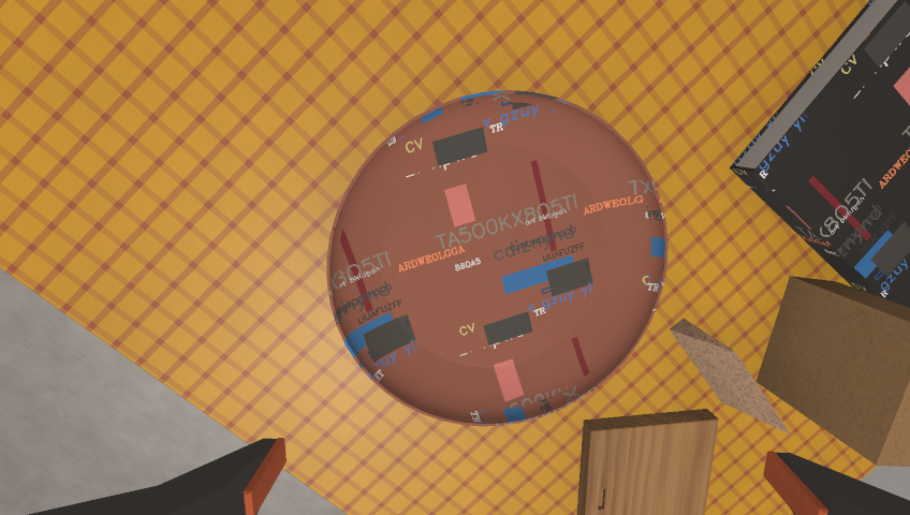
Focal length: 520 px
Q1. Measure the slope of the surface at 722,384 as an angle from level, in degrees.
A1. 77

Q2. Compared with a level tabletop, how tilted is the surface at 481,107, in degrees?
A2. 40

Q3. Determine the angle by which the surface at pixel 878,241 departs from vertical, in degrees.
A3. 90

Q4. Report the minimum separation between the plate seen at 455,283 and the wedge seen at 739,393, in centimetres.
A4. 3

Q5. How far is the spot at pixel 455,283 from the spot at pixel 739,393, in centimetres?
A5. 20

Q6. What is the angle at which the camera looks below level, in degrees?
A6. 73

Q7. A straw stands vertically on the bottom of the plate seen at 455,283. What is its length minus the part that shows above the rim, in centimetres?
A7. 2

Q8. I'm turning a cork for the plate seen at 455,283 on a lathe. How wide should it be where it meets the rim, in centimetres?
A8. 19

